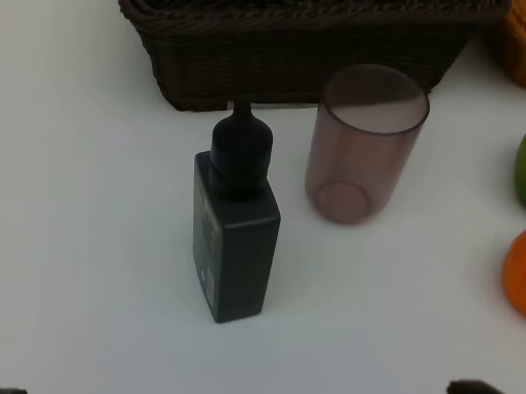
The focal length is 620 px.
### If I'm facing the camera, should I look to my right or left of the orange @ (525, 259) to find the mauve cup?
Right

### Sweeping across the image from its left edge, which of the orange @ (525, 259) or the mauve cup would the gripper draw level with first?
The mauve cup

